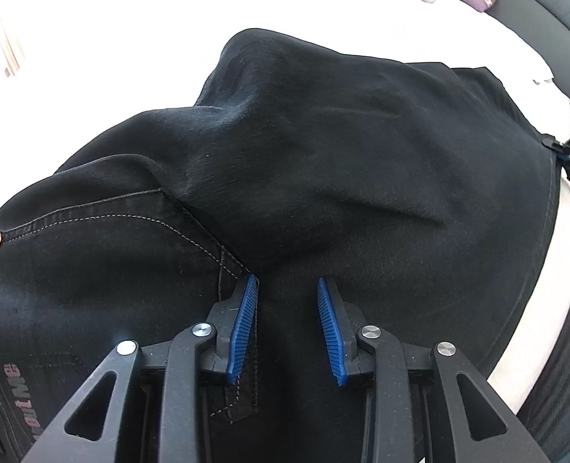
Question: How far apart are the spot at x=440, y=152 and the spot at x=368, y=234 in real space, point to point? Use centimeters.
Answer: 8.7 cm.

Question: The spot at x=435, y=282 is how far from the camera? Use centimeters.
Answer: 13.1 cm.

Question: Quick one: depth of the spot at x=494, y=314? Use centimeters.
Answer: 12.6 cm.

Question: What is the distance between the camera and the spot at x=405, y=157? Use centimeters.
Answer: 14.6 cm.

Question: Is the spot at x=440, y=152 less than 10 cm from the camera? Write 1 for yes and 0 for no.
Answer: 0

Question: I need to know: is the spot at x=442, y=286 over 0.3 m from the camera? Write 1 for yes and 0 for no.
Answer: 0

